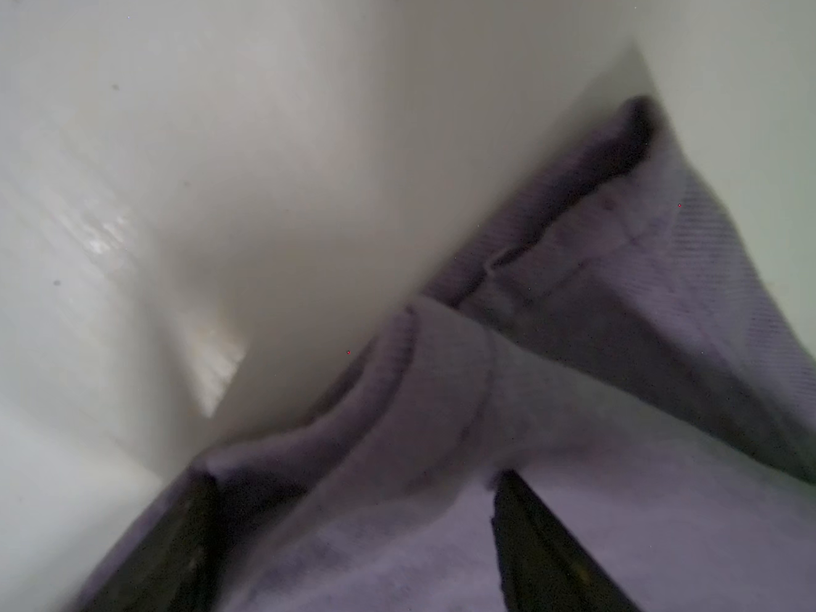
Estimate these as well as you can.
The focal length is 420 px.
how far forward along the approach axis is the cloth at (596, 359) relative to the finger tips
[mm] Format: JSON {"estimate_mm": 16}
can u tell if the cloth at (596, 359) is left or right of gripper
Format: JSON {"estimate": "right"}
